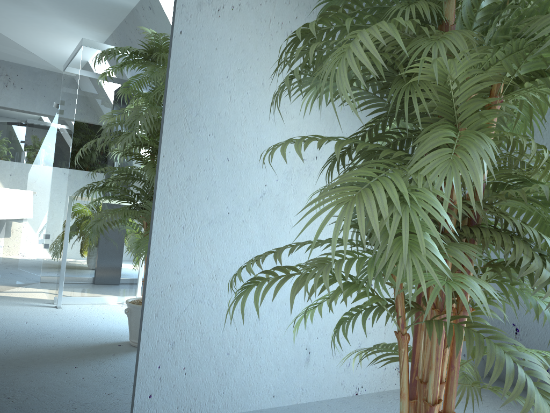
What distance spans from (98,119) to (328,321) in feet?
4.53

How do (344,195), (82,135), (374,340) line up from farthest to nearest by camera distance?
(374,340) → (82,135) → (344,195)

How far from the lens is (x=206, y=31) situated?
6.31 ft

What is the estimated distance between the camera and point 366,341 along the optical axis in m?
2.44

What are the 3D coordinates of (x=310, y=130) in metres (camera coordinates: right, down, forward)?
(0.16, -0.35, 2.21)

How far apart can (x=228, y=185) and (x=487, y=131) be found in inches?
46.0

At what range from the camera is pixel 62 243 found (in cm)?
168

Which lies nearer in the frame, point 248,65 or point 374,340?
point 248,65

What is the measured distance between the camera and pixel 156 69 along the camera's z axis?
1838mm

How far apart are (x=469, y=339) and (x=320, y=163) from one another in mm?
1397

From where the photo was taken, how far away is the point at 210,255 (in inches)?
77.4

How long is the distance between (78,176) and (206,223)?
0.52 meters

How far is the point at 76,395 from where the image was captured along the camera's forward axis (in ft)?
5.66

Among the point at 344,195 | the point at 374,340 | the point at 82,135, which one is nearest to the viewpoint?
the point at 344,195

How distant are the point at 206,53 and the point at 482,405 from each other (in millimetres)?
2188

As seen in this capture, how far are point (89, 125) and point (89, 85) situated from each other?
0.14 m

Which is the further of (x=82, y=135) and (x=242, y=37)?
(x=242, y=37)

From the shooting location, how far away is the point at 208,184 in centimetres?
195

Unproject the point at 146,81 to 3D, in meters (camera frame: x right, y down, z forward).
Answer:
(-0.49, -0.48, 1.82)

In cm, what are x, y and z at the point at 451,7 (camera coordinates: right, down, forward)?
(42, -47, 114)

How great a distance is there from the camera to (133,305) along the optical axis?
1823 millimetres

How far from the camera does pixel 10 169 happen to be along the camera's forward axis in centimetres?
159

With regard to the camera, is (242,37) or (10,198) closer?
(10,198)
